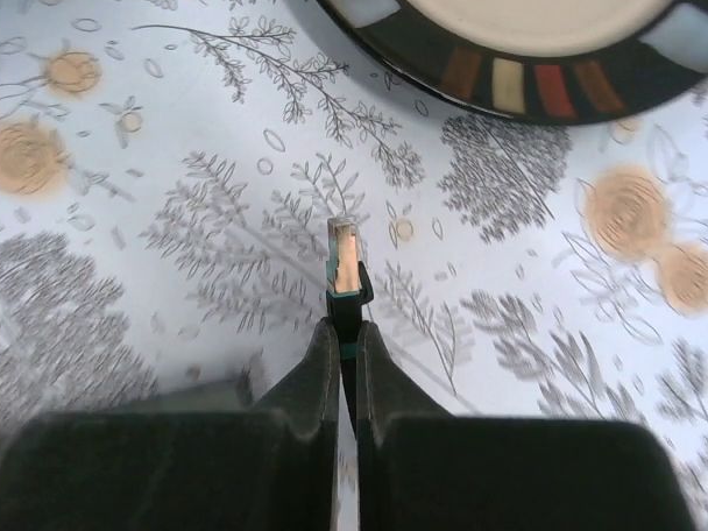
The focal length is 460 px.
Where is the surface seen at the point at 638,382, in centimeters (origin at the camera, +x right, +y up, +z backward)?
(12.4, -5.1, -19.6)

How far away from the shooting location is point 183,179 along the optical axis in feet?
0.599

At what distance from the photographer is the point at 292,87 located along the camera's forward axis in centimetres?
18.9

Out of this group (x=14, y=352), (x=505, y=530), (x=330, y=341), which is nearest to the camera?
(x=505, y=530)

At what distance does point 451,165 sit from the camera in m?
0.194

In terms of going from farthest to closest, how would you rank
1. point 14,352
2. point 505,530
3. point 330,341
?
1. point 14,352
2. point 330,341
3. point 505,530

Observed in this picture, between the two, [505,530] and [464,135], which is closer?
[505,530]

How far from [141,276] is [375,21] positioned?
13.1 cm

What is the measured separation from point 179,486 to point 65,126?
193mm

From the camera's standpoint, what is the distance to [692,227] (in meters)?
0.203

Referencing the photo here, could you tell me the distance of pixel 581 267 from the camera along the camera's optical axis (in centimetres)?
19.7

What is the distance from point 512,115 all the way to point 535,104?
0.040 ft

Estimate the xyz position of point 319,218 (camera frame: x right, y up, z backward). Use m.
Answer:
(-0.014, 0.019, -0.187)

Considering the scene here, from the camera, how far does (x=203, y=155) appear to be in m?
0.184

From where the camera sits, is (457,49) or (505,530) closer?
(505,530)

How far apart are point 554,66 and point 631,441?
0.606ft

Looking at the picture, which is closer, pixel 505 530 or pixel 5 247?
pixel 505 530

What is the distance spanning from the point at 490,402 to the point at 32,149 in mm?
210

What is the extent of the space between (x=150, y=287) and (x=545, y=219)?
0.166 meters

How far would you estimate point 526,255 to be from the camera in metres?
0.195

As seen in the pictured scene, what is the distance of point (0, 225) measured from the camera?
0.575 feet

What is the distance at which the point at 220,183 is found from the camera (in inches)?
7.24

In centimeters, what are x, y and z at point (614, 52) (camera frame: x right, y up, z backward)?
(10.6, 8.6, -18.5)
